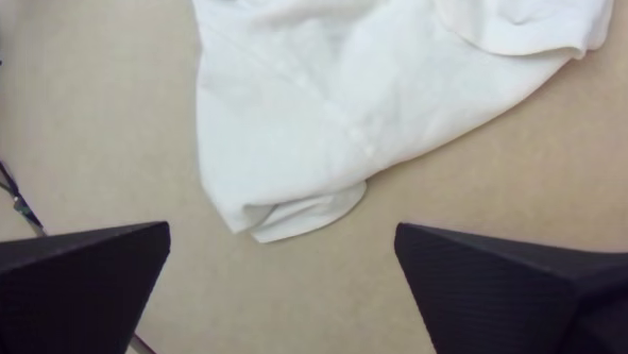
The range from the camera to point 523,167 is 18.9 centimeters.
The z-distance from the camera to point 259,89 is 21.4 centimeters.
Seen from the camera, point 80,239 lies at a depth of 6.5 centimeters.
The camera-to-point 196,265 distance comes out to 25.0 centimeters.
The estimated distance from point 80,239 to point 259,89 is 16.4 centimeters.
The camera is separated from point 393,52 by 20.0 centimeters.
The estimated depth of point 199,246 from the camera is 24.8 centimeters.
